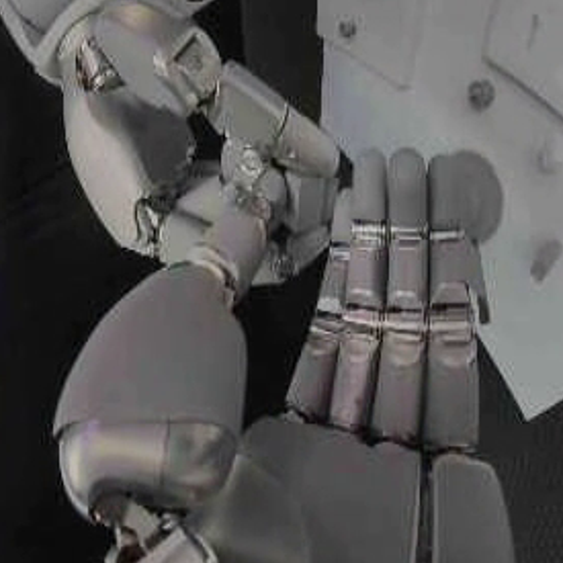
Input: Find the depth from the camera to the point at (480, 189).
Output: 16.4 centimeters
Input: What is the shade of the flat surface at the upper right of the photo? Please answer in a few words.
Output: Pale grey
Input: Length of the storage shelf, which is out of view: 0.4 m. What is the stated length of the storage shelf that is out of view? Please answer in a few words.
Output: 0.4 m
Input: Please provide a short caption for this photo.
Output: Jointed robotic hand beside a flat surface
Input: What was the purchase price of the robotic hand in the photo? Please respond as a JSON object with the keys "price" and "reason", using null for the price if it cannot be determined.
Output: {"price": null, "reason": "The price cannot be determined from the photo."}
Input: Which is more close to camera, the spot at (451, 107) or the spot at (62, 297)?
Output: the spot at (451, 107)
